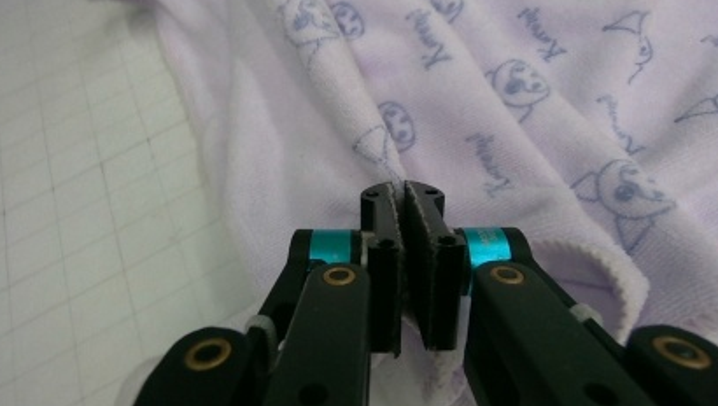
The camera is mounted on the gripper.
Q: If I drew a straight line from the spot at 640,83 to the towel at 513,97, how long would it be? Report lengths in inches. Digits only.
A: 2.2
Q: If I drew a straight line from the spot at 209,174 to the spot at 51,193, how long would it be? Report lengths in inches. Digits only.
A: 3.1
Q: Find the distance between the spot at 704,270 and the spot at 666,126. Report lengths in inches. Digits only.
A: 3.0
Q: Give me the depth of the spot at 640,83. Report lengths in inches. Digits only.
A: 6.1
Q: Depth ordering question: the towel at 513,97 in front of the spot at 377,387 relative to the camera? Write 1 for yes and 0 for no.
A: 0
